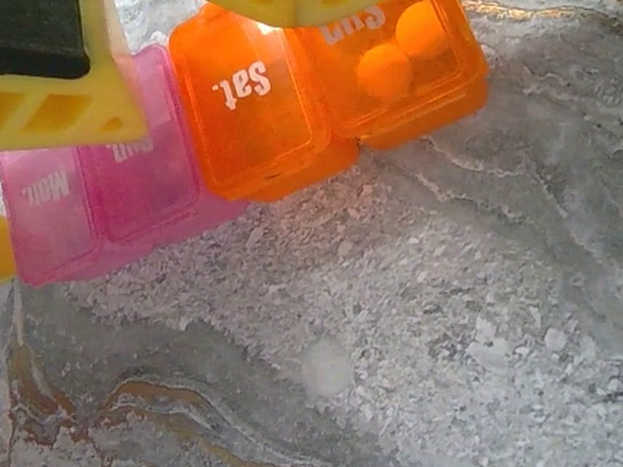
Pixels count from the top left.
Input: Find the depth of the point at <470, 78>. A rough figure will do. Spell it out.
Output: four inches
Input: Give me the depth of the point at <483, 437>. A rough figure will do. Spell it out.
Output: four inches
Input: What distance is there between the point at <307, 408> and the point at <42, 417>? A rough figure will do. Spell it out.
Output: three inches
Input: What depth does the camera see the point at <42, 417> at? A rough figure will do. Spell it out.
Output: six inches
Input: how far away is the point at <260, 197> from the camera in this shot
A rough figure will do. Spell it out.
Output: five inches
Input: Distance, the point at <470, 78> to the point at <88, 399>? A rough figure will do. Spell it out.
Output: five inches
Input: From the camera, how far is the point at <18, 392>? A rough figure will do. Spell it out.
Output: seven inches
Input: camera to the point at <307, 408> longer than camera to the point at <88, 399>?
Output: no
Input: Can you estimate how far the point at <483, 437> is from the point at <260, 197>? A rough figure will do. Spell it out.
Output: three inches
